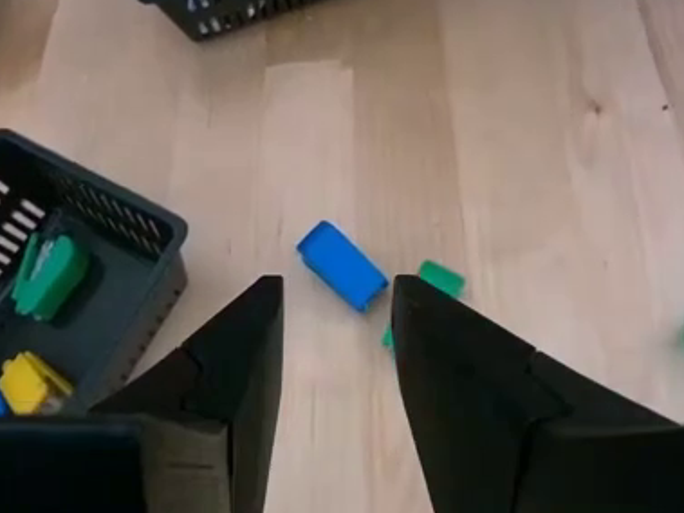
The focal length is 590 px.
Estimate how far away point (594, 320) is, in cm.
23.2
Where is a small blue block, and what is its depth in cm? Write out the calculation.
Location: (343, 266)
Edges: (308, 233), (374, 299)
Apparent size = √((374 − 308)² + (299 − 233)²) = 93 px
Physical size ≈ 3.9 cm
Depth = focal length × physical size ÷ apparent size = 590 × 3.9 ÷ 93 = 24.7 cm
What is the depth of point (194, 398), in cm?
6.1
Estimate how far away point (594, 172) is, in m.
0.257
